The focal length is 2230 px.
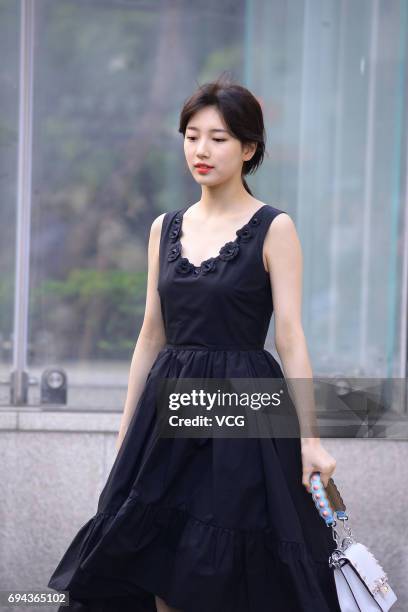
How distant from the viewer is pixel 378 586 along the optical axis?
6574mm

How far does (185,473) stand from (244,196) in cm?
96

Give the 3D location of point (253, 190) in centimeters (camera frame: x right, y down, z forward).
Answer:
(27, -63, 1207)

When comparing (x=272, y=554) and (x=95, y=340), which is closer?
(x=272, y=554)

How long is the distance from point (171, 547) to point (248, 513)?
32 centimetres

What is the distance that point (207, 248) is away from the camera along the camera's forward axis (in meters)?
7.11

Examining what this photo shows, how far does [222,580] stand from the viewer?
6559 mm

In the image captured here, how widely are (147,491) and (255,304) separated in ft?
2.24

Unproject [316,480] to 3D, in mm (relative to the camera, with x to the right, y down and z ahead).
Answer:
(343, 532, 6789)

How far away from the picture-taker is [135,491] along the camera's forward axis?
6848 millimetres

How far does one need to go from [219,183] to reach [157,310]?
1.82ft

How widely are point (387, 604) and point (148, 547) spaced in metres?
0.77

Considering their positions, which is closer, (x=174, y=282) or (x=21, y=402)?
(x=174, y=282)

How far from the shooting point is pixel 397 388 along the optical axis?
456 inches

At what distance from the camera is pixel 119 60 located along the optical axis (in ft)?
39.7

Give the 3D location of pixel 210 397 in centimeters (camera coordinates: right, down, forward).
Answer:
(2, 28, 692)

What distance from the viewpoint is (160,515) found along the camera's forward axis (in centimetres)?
684

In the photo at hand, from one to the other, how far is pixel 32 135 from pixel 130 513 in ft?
17.3

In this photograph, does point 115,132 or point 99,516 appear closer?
point 99,516

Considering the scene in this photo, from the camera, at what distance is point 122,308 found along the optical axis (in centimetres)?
1224

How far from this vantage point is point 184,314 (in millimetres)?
7043
